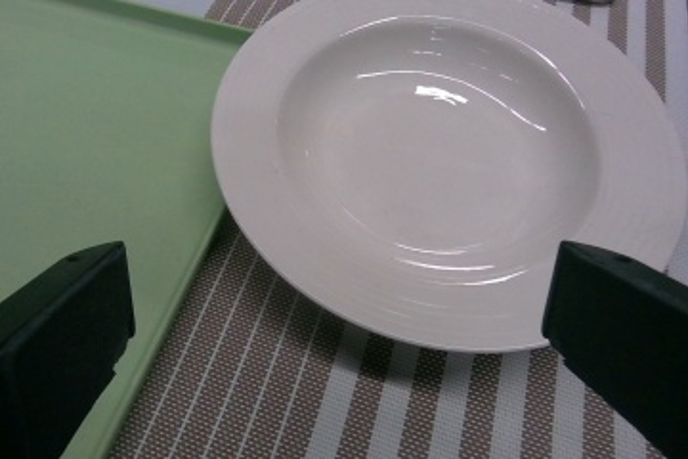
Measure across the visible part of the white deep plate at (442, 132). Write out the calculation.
True span ≈ 20.9 cm
Edge pixels: (218, 175), (685, 175)
Span in the image = 685 − 218 = 467 px
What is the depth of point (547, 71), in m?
0.22
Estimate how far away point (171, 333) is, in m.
0.19
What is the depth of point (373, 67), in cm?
24.0
